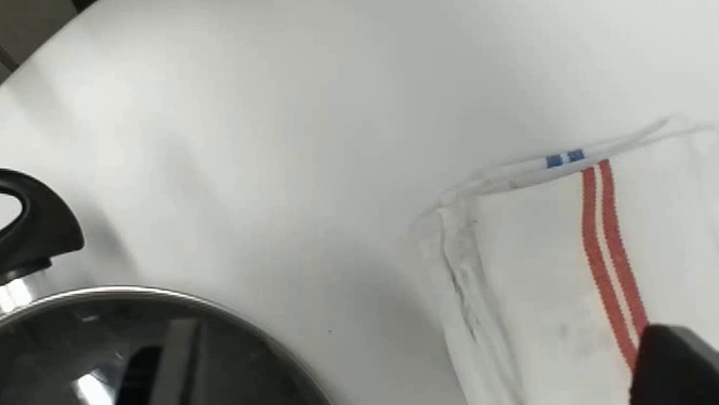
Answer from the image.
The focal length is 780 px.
Estimate depth: the point at (118, 33).
[a] 323 millimeters
[b] 481 millimeters
b
Tell me how far into the scene the lid seen at (45, 376) sits, measured from the camera.
[a] 814 millimeters
[b] 407 millimeters
b
Quick one: depth of the point at (472, 369)?
[a] 487 millimeters
[b] 1006 millimeters
a
Report the depth value at the point at (479, 143).
[a] 1097 millimeters
[b] 511 millimeters
b
If I drew a straight line from the point at (472, 369) to the point at (502, 129), how long would it be?
[a] 152 millimeters
[b] 70 millimeters
a
What depth does the camera see the point at (306, 244) at?
[a] 248 millimeters
[b] 488 millimeters
b
